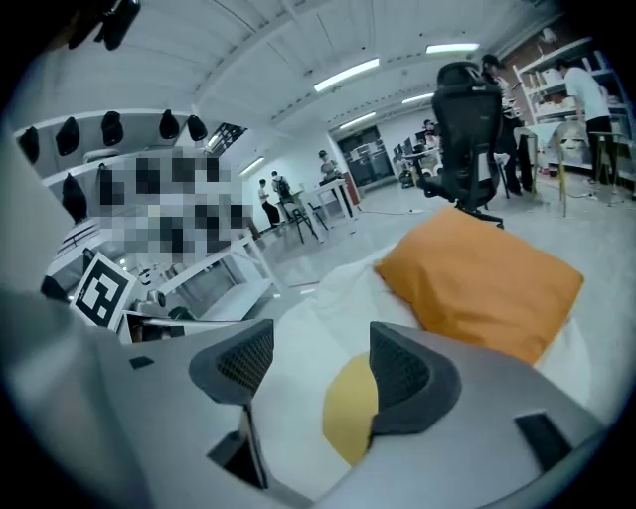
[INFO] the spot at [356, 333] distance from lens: 45.1 cm
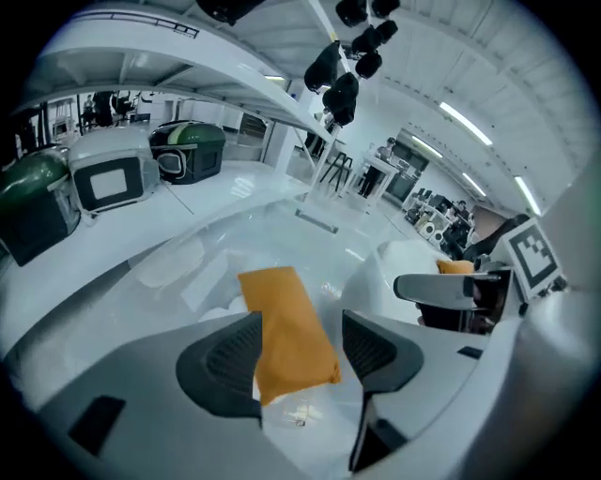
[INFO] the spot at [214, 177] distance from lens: 64.3 cm
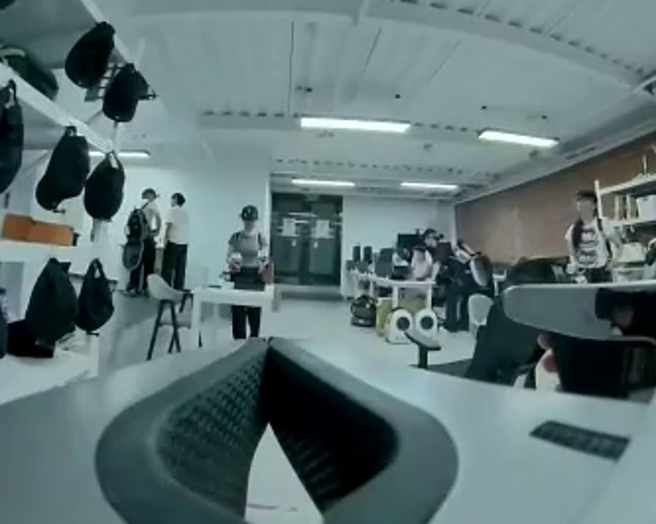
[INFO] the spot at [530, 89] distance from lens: 278.8 cm
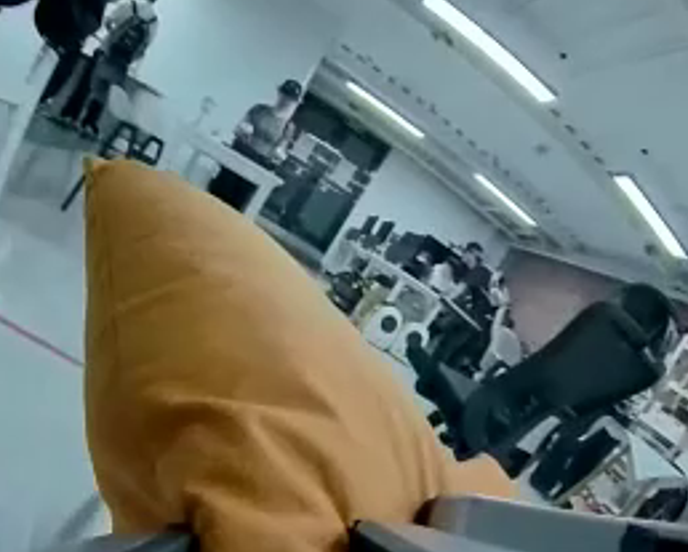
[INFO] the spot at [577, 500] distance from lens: 184.5 cm
